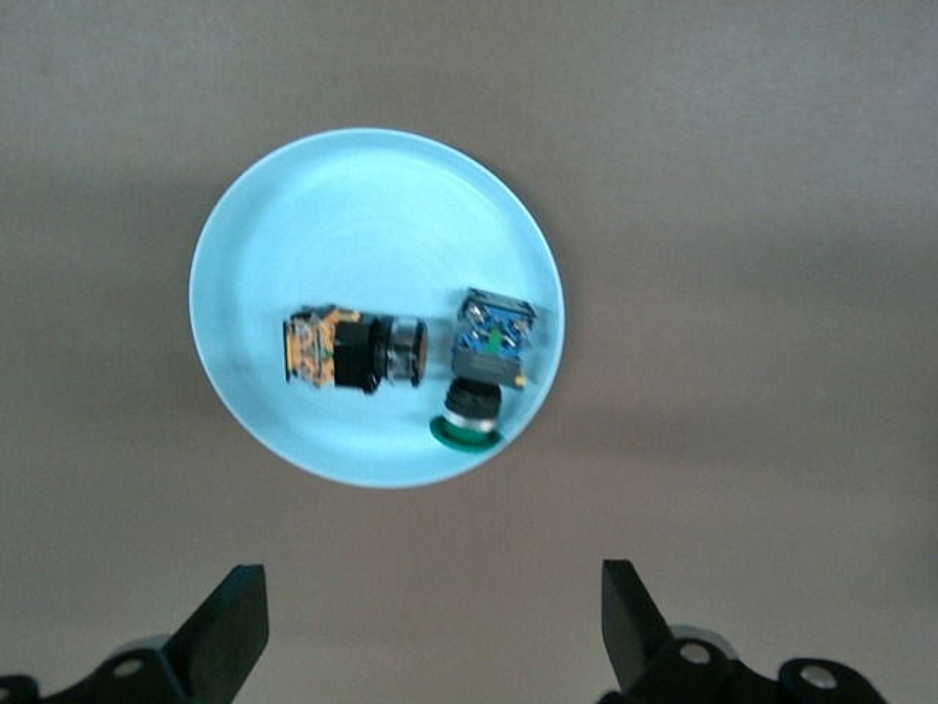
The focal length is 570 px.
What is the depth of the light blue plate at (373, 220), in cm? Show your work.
Real size ≈ 18.3 cm
Edge pixels: (191, 308), (563, 308)
Size in pixels = 563 - 191 = 372 px
Distance from the camera = focal length × real size / size in pixels = 570 × 18.3 / 372 = 28.0 cm
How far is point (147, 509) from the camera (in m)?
0.343
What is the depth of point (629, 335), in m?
0.305
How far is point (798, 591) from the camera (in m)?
0.366
